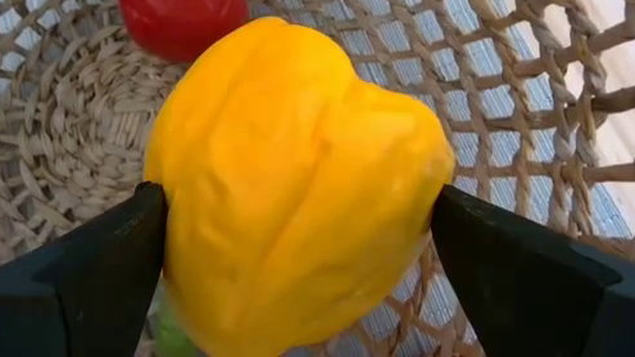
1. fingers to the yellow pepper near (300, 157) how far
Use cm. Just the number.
2.5
